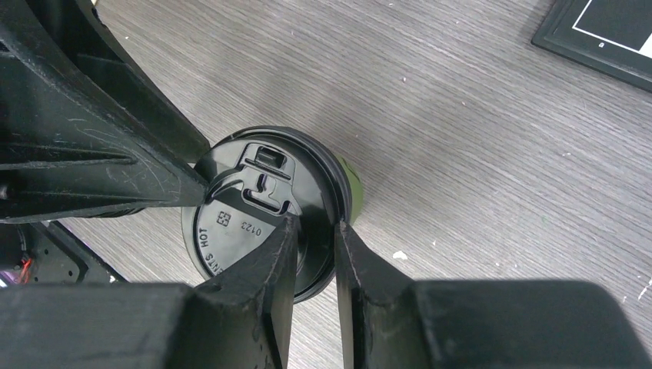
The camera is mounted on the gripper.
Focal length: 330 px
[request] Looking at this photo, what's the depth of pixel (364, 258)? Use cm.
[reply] About 9.9 cm.
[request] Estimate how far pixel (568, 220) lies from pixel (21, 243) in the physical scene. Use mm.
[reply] Around 518 mm.
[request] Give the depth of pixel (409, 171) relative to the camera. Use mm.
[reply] Roughly 247 mm.
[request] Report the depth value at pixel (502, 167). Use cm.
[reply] It's roughly 22.7 cm from the lens.
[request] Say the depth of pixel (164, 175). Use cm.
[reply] 14.5 cm or so.
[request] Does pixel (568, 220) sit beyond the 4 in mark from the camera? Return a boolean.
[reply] True
